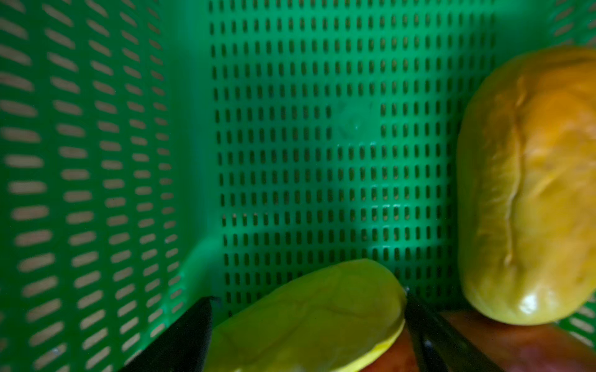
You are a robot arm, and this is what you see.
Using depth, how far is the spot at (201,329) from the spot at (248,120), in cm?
About 10.1 cm

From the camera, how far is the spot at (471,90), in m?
About 0.125 m

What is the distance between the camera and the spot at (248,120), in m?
About 0.125 m

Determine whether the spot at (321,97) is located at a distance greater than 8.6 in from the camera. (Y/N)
N

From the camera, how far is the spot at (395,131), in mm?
About 127 mm

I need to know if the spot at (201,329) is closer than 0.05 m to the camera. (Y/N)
N

